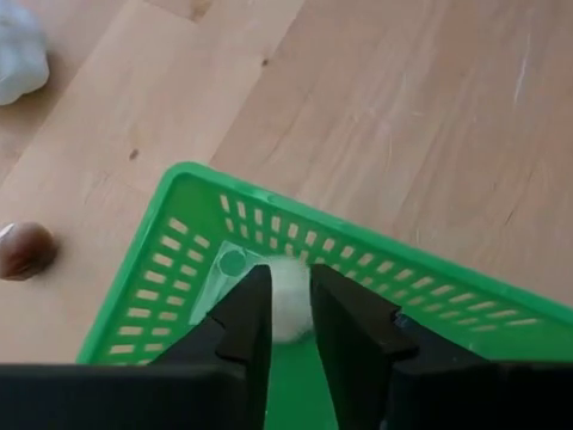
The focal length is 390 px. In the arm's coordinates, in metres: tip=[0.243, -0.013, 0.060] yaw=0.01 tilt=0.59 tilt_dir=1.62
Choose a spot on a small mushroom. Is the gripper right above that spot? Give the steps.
Small mushroom: pixel (22, 244)
Going straight down, the gripper lands at: (277, 297)
Gap right in the picture ≈ -0.116 m
Gap up in the picture ≈ 0.023 m
Picture right, in the arm's axes = (cos(yaw), sin(yaw)) = (cos(0.01), sin(0.01)) = (1.000, 0.010)
Picture up, in the arm's axes = (-sin(yaw), cos(yaw)) = (-0.010, 1.000)
Move = gap right × picture right + gap up × picture up = -0.116 × (1.000, 0.010) + 0.023 × (-0.010, 1.000) = (-0.116, 0.022) m
Goal = tip + move = (0.243, -0.013) + (-0.116, 0.022) = (0.127, 0.009) m
Length of the move = √((-0.116)² + 0.022²) = 0.118 m
Lined up (within 0.02 m)? 0.118 ≥ 0.02, so no
